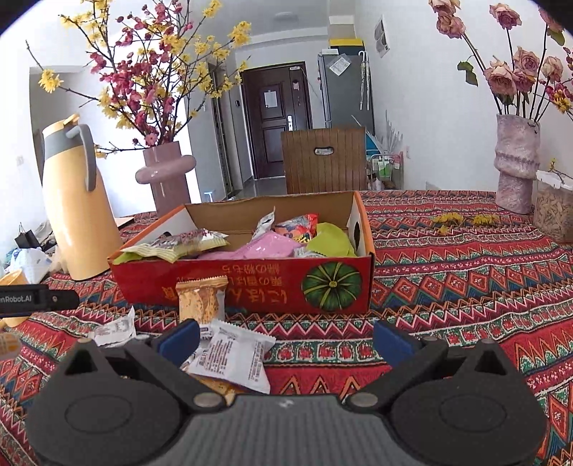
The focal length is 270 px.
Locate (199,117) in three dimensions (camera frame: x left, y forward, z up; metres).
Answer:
(1.037, 2.709, 1.674)

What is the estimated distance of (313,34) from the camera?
10.505 feet

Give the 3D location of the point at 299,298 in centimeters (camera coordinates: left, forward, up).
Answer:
(-1.2, 26.5, -4.0)

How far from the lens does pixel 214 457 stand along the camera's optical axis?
38mm

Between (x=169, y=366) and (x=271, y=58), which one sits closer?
(x=169, y=366)

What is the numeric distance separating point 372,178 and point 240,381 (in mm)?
1946

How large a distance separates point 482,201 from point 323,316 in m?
0.579

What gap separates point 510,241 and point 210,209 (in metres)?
0.560

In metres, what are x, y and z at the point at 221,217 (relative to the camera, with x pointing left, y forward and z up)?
(0.122, 0.484, 0.077)

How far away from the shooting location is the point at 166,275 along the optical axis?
0.916 ft

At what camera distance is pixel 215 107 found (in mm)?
3152

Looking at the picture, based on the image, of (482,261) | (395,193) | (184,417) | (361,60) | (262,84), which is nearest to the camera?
(184,417)

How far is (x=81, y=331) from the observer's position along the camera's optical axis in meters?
0.274

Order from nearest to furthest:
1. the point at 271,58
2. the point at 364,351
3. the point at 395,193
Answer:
the point at 364,351 → the point at 395,193 → the point at 271,58

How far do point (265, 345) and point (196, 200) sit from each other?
9.459 ft

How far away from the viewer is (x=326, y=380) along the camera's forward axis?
0.200 meters

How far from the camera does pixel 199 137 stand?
2.744 m

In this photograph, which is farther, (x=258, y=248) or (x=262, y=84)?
(x=262, y=84)

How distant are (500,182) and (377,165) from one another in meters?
1.420

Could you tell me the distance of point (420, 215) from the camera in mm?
486

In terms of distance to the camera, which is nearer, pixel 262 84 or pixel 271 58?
pixel 271 58

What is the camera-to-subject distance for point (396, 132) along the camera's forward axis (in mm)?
1862

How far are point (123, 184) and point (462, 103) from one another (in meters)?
3.327
